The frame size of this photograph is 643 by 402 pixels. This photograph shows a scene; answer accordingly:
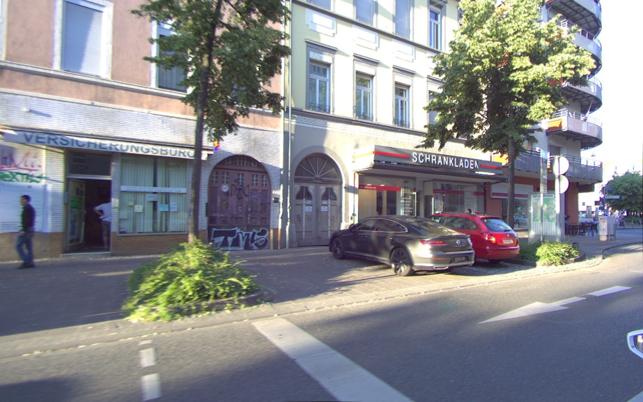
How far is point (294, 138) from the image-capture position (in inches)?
524

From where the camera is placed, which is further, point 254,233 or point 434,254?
point 254,233

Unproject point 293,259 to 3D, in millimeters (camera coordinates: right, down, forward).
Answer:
(-916, 1627, 9899)

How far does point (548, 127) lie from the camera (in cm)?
2219

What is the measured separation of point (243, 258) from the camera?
9879mm

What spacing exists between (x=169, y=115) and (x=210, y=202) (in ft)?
10.3

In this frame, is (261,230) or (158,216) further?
(261,230)

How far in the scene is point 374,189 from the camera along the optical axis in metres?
18.2

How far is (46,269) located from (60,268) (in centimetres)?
26

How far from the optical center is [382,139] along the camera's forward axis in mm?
15616

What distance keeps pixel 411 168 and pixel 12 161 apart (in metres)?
13.5

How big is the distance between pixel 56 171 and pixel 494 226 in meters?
12.6

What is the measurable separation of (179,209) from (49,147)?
3.81m

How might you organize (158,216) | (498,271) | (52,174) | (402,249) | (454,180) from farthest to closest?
(454,180)
(158,216)
(52,174)
(498,271)
(402,249)

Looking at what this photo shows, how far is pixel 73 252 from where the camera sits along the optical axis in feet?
31.5

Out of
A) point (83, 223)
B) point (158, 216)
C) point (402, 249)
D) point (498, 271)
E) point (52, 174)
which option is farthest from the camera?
point (83, 223)

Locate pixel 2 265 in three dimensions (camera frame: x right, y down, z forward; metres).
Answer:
(-7.71, 1.43, 7.92)

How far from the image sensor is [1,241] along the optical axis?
8.86 metres

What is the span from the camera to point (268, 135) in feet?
41.6

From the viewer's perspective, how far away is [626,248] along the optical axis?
14488mm

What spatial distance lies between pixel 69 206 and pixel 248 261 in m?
5.71

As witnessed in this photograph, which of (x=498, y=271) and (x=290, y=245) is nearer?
(x=498, y=271)

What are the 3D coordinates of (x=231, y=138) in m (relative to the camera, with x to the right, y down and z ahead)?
(-3.37, -2.28, 11.96)
